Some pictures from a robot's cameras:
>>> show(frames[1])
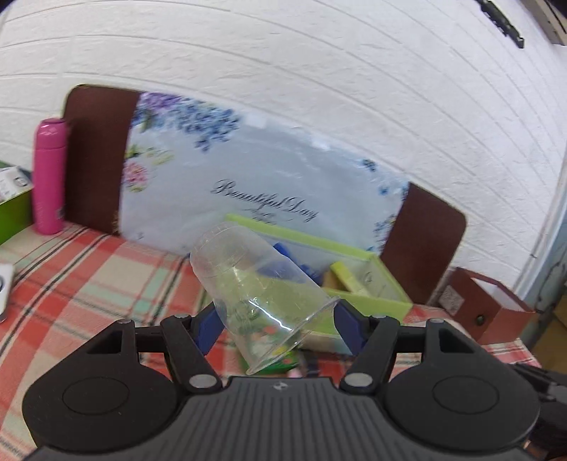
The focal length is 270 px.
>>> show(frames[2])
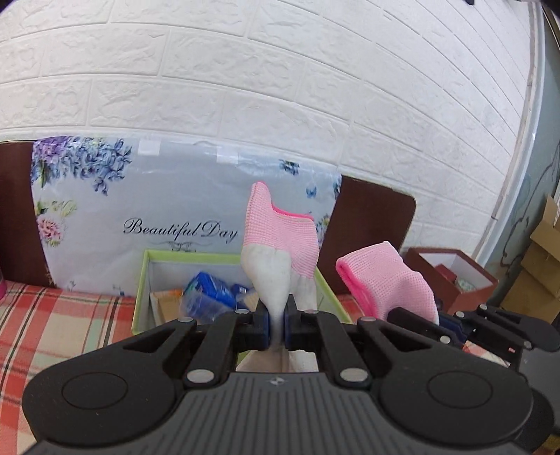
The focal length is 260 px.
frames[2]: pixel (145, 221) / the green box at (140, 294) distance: 10.9 centimetres.
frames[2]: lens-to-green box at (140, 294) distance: 28.1 centimetres.
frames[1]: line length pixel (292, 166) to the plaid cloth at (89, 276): 34.4 centimetres.
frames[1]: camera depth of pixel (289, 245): 45.0 centimetres.
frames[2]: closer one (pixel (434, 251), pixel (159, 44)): Pixel (159, 44).
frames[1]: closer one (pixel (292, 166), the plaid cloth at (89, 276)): The plaid cloth at (89, 276).
